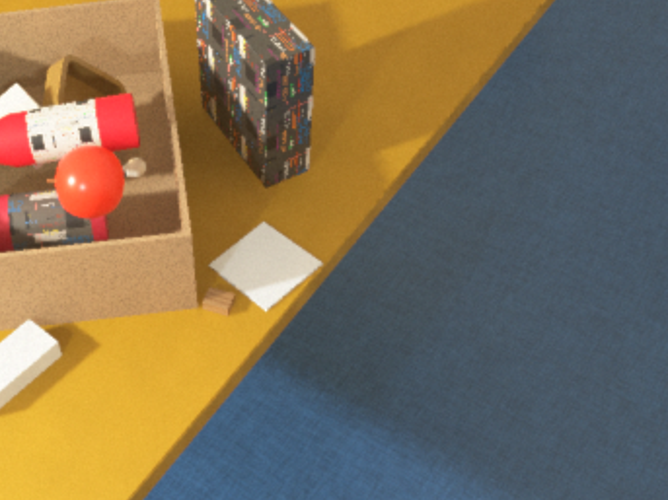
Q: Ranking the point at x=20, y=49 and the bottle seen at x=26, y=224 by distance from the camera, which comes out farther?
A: the point at x=20, y=49
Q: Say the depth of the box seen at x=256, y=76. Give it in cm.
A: 110.6 cm
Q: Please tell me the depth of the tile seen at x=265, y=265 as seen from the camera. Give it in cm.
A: 113.5 cm
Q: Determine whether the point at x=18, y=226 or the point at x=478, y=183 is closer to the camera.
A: the point at x=18, y=226
